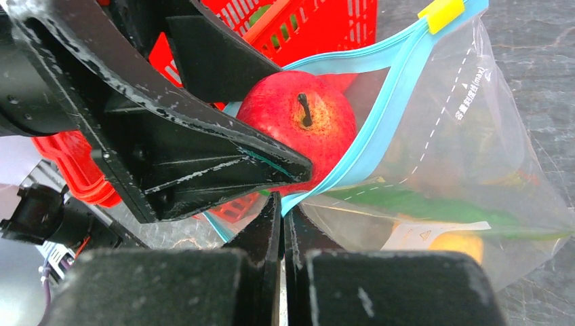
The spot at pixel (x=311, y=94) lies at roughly 15.9 cm from the camera.
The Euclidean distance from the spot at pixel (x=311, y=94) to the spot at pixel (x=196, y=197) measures 8.2 cm.
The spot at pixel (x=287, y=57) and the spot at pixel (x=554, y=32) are 39.5 cm apart.
